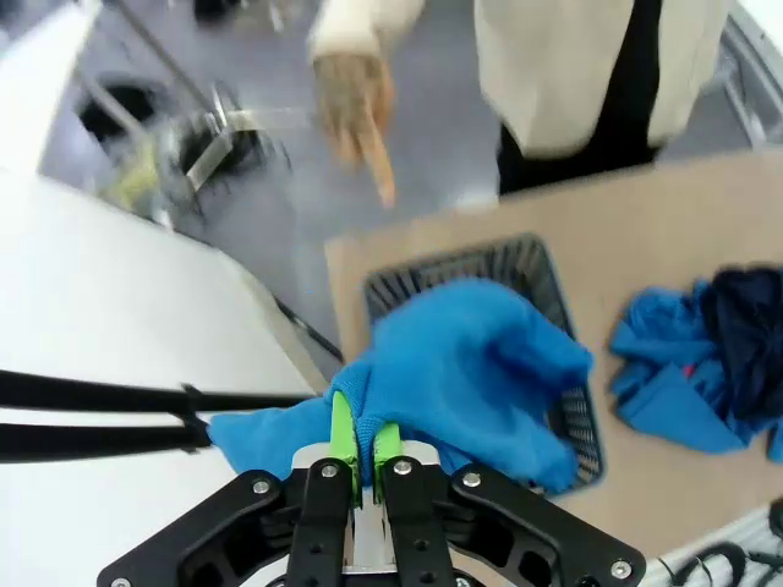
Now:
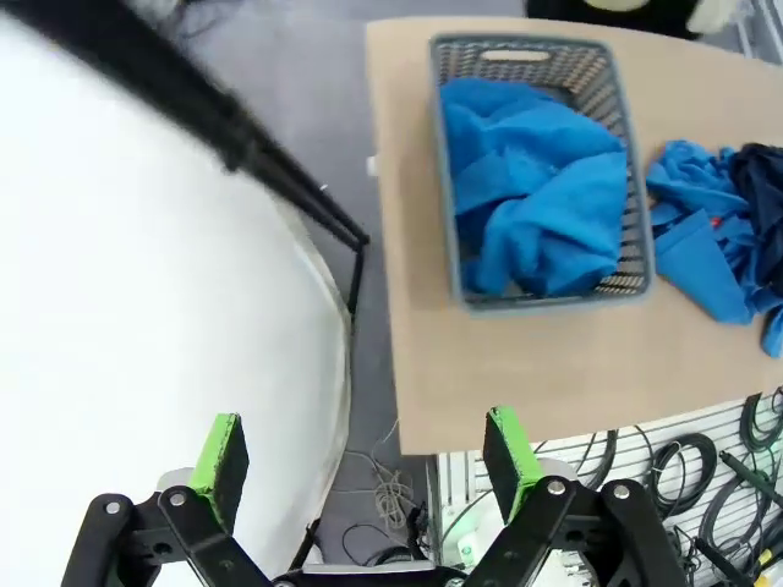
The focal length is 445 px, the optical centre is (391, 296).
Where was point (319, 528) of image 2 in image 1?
out of view
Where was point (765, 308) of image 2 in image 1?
[763, 427]
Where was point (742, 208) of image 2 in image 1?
[711, 351]
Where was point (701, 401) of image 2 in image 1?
[705, 532]
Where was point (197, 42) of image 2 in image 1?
[212, 219]
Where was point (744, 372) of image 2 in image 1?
[751, 490]
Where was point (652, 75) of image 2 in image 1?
[610, 220]
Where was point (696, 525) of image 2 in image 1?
out of view
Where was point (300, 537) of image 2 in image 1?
out of view
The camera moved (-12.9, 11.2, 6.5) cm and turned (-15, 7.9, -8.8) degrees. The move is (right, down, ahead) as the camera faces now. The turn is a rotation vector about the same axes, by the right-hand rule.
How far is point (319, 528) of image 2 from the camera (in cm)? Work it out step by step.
Same point in image 1: out of view, so can't triangulate
Estimated depth ≈ 143.7 cm
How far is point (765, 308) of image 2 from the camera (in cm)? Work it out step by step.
Same point in image 1: (763, 427)
Lens distortion: too large to triangulate
Estimated depth ≈ 48.7 cm
